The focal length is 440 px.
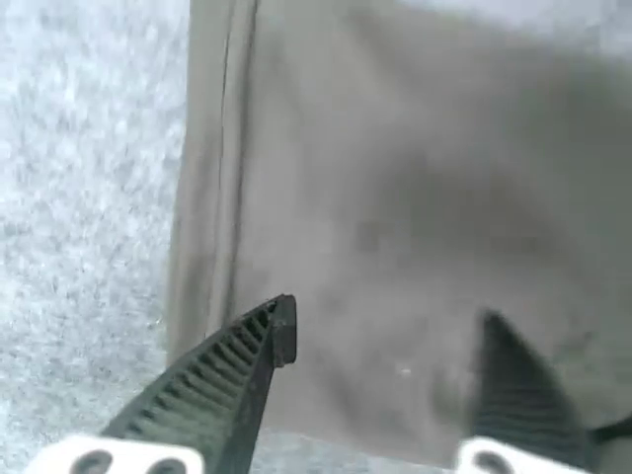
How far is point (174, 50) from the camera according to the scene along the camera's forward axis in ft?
0.480

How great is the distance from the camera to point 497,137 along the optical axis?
13.9cm

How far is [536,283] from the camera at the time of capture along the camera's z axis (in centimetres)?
14.7

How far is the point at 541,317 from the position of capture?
0.490 ft

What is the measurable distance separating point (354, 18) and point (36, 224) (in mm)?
135

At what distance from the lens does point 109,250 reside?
6.52 inches

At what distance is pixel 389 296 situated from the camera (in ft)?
0.506

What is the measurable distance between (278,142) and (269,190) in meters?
0.016

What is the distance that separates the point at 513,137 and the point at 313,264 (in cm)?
7.7

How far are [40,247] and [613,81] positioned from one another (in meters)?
0.203

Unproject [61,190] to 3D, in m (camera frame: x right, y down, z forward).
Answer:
(-0.096, -0.017, 0.162)

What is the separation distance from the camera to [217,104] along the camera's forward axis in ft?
0.487

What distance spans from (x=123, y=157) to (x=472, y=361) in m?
0.141

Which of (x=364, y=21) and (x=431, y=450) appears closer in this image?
(x=364, y=21)

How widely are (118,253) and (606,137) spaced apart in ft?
0.555

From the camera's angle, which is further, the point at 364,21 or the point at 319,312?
the point at 319,312

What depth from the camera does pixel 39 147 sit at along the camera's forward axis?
0.520ft

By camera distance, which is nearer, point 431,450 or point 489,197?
point 489,197

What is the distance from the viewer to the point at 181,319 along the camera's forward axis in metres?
0.169

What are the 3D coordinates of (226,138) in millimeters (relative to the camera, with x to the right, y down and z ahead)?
(-33, -33, 150)

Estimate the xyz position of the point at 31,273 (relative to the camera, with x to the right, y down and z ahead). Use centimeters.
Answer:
(-11.3, 1.4, 17.1)
